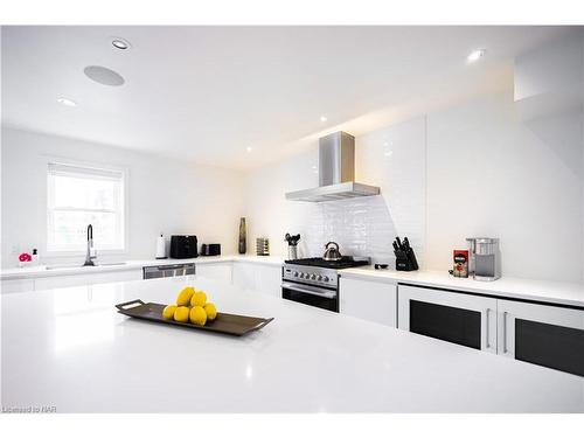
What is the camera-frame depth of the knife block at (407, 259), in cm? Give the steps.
Edge pixels: (395, 265), (418, 265)
True span across the view ≈ 21.1 cm
Span in pixels = 418 - 395 = 23 px
Focal length ≈ 290 px
Depth = focal length · true span / span in pixels = 290 · 21.1 / 23 = 266.0 cm
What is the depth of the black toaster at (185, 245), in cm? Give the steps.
Edge pixels: (169, 247), (197, 247)
True span across the view ≈ 37.9 cm
Span in pixels = 197 - 169 = 28 px
Depth = focal length · true span / span in pixels = 290 · 37.9 / 28 = 392.5 cm
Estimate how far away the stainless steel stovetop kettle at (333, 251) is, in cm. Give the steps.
Edge pixels: (332, 241), (332, 261)
True span across the view ≈ 22.4 cm
Span in pixels = 261 - 241 = 20 px
Depth = focal length · true span / span in pixels = 290 · 22.4 / 20 = 324.8 cm
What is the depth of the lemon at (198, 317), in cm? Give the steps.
Edge pixels: (198, 306), (198, 325)
True span across the view ≈ 6.7 cm
Span in pixels = 325 - 306 = 19 px
Depth = focal length · true span / span in pixels = 290 · 6.7 / 19 = 102.3 cm
